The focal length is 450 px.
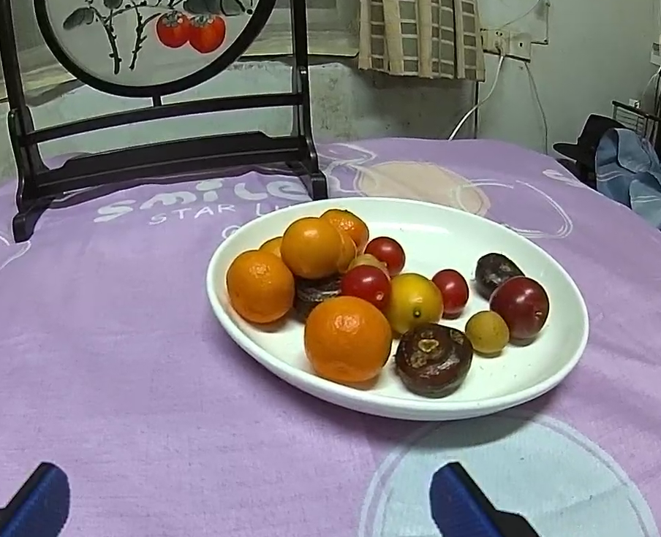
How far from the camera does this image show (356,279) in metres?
0.25

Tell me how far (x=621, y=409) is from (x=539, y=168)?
1.581ft

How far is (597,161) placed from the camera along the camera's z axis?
1.07m

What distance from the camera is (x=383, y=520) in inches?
6.74

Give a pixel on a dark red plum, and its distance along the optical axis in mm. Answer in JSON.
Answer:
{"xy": [520, 309], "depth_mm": 260}

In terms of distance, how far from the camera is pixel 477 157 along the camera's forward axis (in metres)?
0.63

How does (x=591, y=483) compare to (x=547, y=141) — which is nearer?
(x=591, y=483)

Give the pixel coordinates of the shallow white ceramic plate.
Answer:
(534, 386)

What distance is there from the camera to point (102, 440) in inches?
7.53

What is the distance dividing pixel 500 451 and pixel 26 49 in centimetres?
124.7

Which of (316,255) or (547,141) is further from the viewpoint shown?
(547,141)

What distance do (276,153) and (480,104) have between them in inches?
36.55

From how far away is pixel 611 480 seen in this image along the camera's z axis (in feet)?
0.61

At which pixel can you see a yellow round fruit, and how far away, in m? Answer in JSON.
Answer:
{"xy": [414, 303], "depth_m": 0.254}

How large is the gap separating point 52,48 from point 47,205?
208mm

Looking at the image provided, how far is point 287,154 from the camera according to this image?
0.54 metres

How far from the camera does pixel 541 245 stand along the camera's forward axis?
0.41 m

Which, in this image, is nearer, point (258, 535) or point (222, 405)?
point (258, 535)

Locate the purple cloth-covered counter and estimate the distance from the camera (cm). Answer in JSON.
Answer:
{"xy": [139, 400], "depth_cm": 21.9}

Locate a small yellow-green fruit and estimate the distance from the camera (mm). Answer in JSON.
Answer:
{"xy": [488, 332], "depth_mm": 253}

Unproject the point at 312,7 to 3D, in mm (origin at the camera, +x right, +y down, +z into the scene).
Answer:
(-15, -698, 1055)

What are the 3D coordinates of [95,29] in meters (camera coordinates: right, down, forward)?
(-0.257, -0.297, 0.426)
